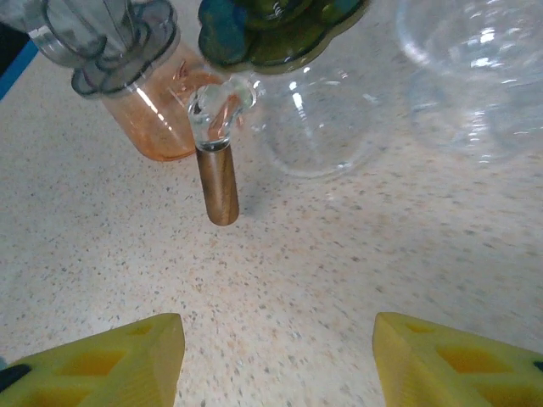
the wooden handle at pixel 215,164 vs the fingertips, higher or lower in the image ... higher
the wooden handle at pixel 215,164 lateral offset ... left: 3.4 centimetres
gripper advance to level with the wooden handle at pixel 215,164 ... 11.3 centimetres
